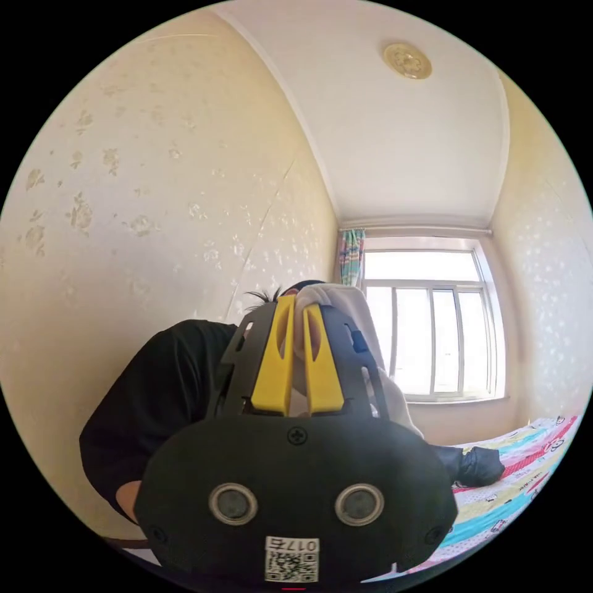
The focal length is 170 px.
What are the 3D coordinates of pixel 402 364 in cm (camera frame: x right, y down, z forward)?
(151.4, 88.3, 211.4)

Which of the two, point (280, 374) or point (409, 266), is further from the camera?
point (409, 266)

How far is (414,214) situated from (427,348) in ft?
7.018

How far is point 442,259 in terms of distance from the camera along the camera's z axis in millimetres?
2272

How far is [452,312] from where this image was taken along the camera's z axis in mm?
1992

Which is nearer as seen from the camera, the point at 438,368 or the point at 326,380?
the point at 326,380

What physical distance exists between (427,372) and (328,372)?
2774 millimetres

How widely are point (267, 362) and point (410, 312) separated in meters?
2.812

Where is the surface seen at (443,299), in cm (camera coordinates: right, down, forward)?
(227.4, -4.6, 211.5)

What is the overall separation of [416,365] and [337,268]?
184.1 centimetres

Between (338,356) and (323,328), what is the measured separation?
0.019 metres

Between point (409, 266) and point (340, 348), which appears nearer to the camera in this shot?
point (340, 348)

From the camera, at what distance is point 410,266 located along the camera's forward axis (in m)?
2.490

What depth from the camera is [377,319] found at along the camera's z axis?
2.438 m

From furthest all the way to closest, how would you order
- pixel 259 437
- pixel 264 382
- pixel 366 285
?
1. pixel 366 285
2. pixel 264 382
3. pixel 259 437

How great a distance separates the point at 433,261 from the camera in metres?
2.338

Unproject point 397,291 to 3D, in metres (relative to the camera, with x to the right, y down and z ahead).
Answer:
(1.594, -0.173, 2.462)

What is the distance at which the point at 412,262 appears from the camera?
249.7cm

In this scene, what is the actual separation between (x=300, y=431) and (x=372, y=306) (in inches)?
107.64

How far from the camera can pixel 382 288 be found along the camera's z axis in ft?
8.403

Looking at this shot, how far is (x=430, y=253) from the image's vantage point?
2397 mm

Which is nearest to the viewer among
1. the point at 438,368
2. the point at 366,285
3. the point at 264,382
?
the point at 264,382

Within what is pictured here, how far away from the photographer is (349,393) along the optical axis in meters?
0.062
